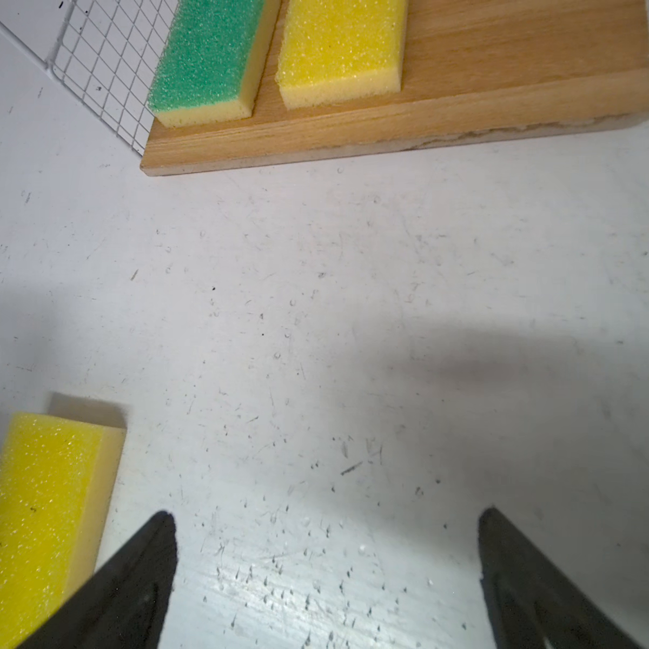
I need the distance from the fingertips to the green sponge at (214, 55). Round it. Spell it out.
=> twenty-six centimetres
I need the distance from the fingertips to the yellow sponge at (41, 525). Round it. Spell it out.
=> nineteen centimetres
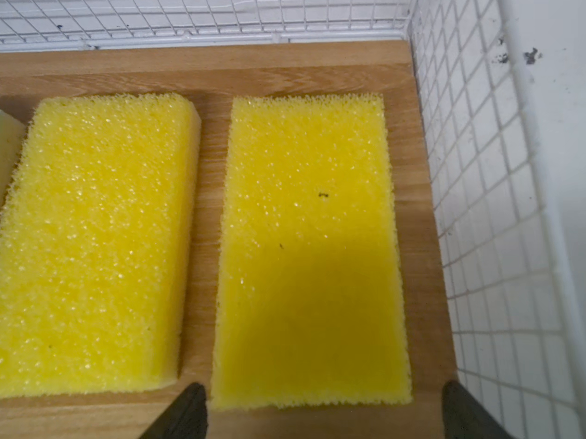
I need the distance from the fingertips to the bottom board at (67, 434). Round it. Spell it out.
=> eleven centimetres
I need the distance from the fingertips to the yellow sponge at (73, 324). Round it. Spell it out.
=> nine centimetres
